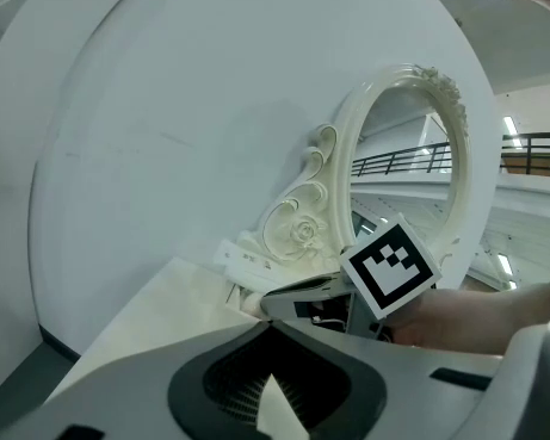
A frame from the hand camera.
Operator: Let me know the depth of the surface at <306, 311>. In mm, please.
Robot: 175 millimeters
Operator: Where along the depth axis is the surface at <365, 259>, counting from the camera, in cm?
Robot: 13.7 centimeters
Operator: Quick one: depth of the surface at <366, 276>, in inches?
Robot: 5.3 inches
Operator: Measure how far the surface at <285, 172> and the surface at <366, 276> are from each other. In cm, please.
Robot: 30.1 centimeters
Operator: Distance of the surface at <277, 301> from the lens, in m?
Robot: 0.200 meters
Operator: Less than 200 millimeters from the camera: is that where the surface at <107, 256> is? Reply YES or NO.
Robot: NO
